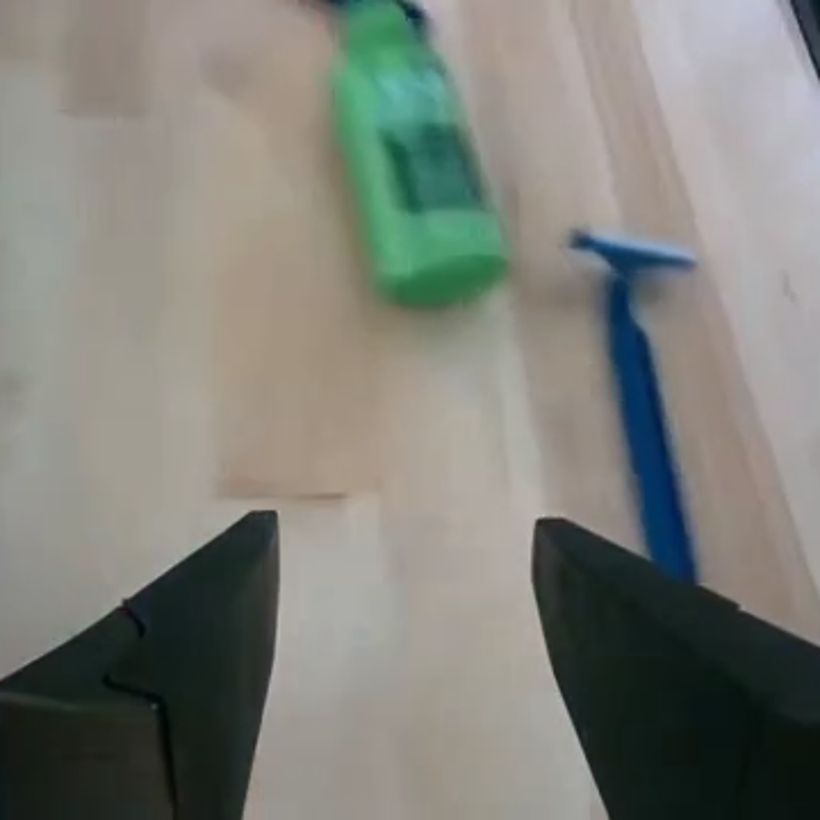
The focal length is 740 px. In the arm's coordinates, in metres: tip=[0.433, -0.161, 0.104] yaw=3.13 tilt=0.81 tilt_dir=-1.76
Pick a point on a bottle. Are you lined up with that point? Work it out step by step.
Bottle: at (429, 217)
Where the gripper would land, going straight down: (323, 637)
Gap right in the picture ≈ 0.023 m
Gap up in the picture ≈ 0.106 m
Picture right, in the arm's axes = (cos(yaw), sin(yaw)) = (cos(3.13), sin(3.13)) = (-1.000, 0.012)
Picture up, in the arm's axes = (-sin(yaw), cos(yaw)) = (-0.012, -1.000)
Move = gap right · picture right + gap up · picture up = 0.023 · (-1.000, 0.012) + 0.106 · (-0.012, -1.000) = (-0.024, -0.106) m
Goal = tip + move = (0.433, -0.161) + (-0.024, -0.106) = (0.409, -0.267) m
Distance to move = √((-0.024)² + (-0.106)²) = 0.109 m
Lined up (within 0.02 m)? 0.109 ≥ 0.02, so no
